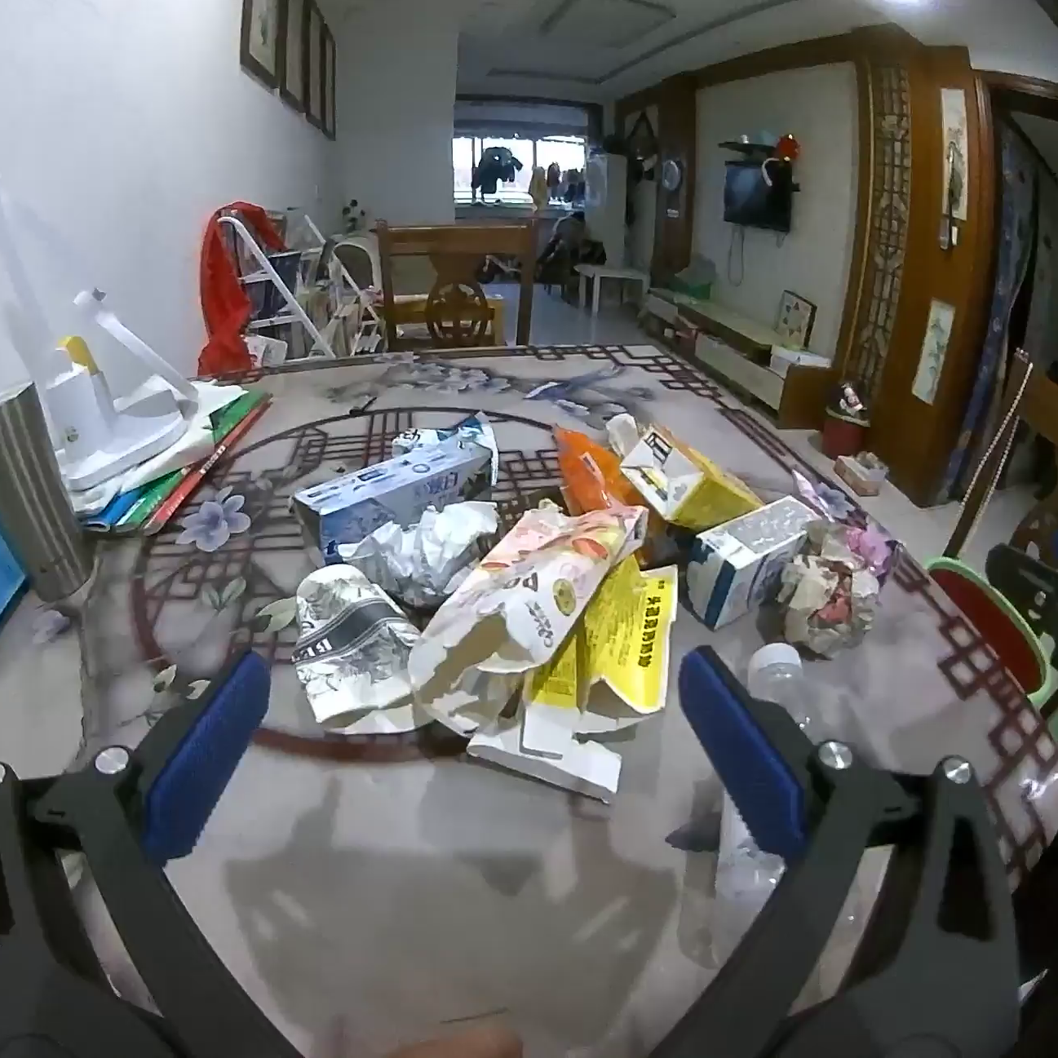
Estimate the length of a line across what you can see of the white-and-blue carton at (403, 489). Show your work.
Actual size ≈ 15.3 cm
Opposite edges: (303, 533), (491, 451)
Size in the image = √((491 − 303)² + (533 − 451)²) = 205 px
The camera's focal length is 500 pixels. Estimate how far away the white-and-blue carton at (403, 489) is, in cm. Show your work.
Distance = focal length × actual size ÷ size in the image = 500 × 15.3 ÷ 205 = 37.3 cm
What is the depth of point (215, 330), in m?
0.986
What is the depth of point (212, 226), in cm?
90.1
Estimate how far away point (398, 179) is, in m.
3.055
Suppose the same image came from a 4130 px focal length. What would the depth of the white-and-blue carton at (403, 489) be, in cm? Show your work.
Distance = focal length × actual size ÷ size in the image = 4130 × 15.3 ÷ 205 = 308.2 cm
